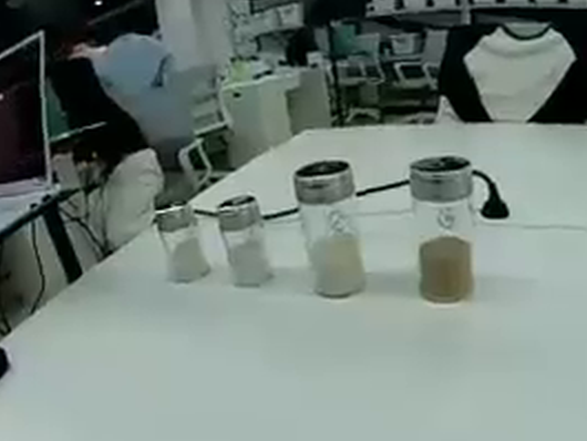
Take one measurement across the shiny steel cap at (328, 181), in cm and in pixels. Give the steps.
True size ≈ 5.1 cm
Edges: (295, 181), (353, 181)
Size in the image = 353 - 295 = 58 px
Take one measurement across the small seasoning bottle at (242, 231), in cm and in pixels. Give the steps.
True size ≈ 9.6 cm
Edges: (234, 197), (256, 285)
Size in the image = sqrt((256 - 234)^2 + (285 - 197)^2) = 91 px
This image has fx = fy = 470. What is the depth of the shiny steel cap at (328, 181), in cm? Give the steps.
Depth = focal length * true size / size in the image = 470 * 5.1 / 58 = 41.3 cm
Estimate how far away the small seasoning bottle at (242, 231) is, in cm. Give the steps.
Depth = focal length * true size / size in the image = 470 * 9.6 / 91 = 49.6 cm
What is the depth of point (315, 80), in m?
3.919
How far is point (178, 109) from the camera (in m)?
2.302
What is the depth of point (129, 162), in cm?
198.0
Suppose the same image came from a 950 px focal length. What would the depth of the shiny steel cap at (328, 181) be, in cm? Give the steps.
Depth = focal length * true size / size in the image = 950 * 5.1 / 58 = 83.5 cm
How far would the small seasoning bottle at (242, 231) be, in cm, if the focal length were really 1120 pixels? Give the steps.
Depth = focal length * true size / size in the image = 1120 * 9.6 / 91 = 118.2 cm
